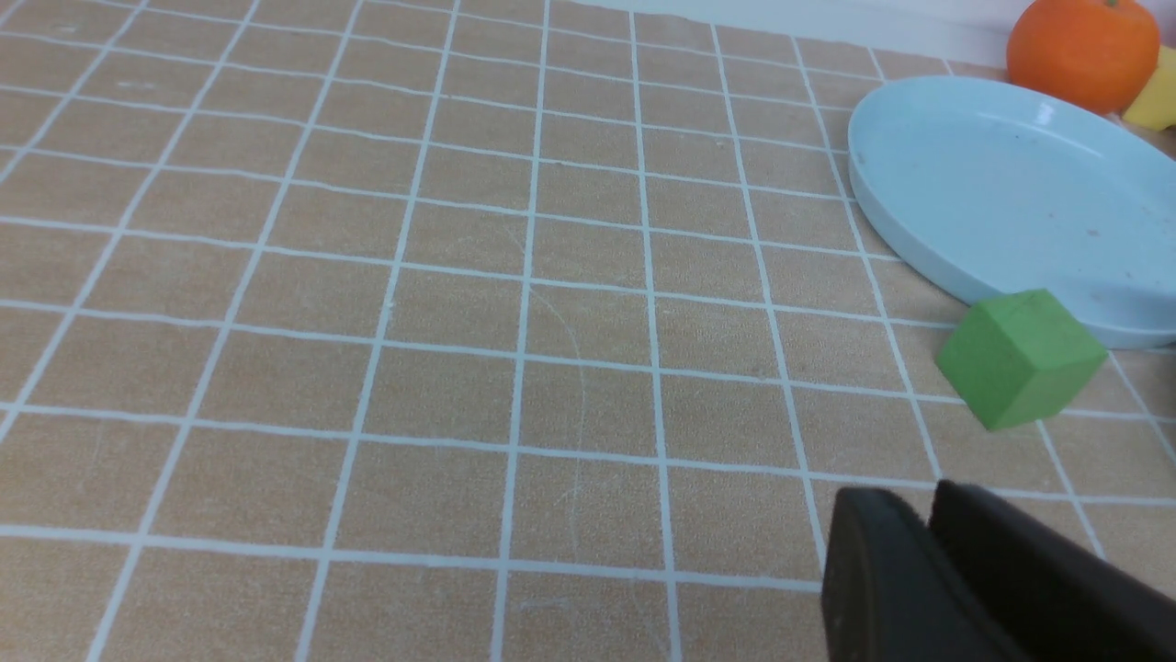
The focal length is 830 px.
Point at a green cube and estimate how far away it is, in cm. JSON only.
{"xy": [1019, 357], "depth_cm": 27.9}
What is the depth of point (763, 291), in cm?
32.8
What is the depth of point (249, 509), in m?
0.229
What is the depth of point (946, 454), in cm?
28.6
